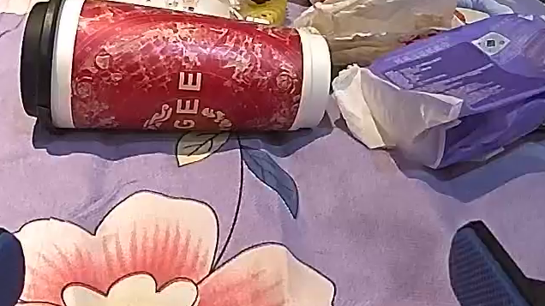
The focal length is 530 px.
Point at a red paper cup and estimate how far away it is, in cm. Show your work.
Pixel: (178, 72)
Edges: (21, 58), (331, 64)
Apparent size = √((331 - 21)² + (64 - 58)²) = 310 px
Physical size ≈ 18.6 cm
Distance from the camera = focal length × physical size / apparent size = 530 × 18.6 / 310 = 31.8 cm
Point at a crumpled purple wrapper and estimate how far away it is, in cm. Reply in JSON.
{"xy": [485, 81], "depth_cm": 29.1}
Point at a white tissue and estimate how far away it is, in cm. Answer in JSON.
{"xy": [379, 107], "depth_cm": 31.4}
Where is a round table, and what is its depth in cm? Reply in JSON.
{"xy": [409, 277], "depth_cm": 23.1}
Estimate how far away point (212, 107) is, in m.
0.31
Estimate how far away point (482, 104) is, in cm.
27.5
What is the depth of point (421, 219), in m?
0.27
